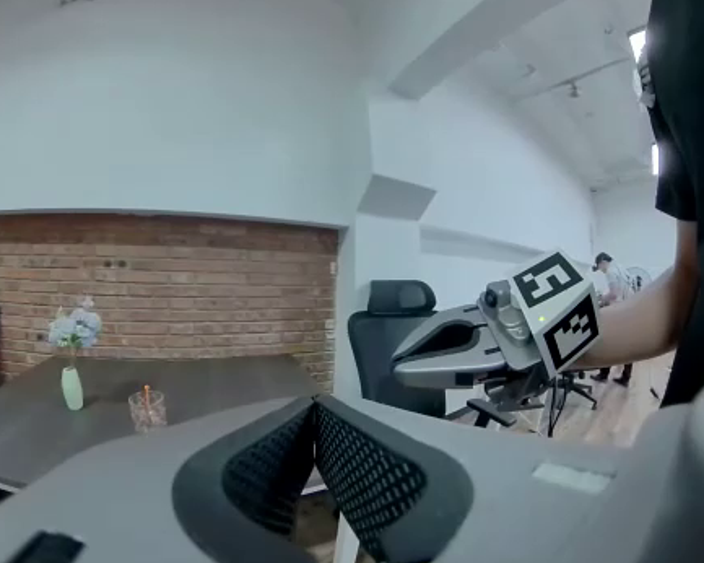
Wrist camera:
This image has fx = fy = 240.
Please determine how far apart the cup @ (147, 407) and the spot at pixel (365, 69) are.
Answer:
1.857 m
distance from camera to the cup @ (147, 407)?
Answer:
0.445 m
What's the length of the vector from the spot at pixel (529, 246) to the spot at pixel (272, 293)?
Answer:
2.325 m
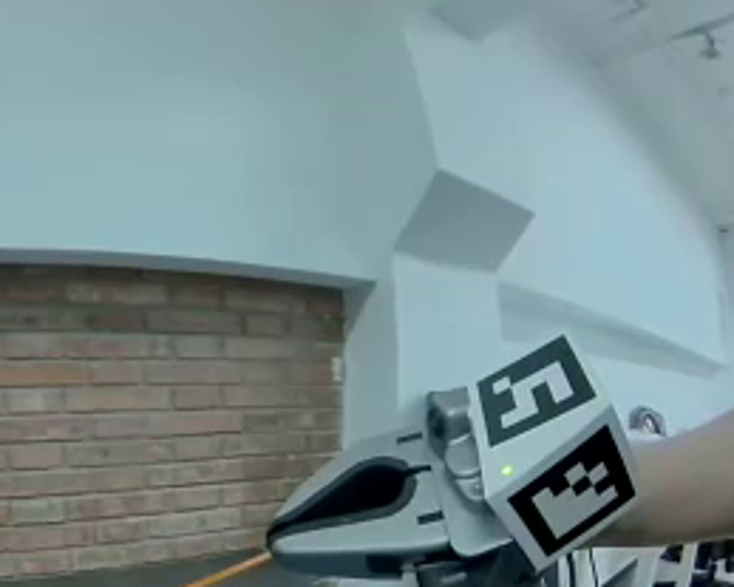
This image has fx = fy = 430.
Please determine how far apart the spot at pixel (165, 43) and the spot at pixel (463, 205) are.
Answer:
0.765 m
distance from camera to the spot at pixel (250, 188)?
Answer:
0.928 m
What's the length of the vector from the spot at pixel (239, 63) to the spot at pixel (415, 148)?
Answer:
0.446 m
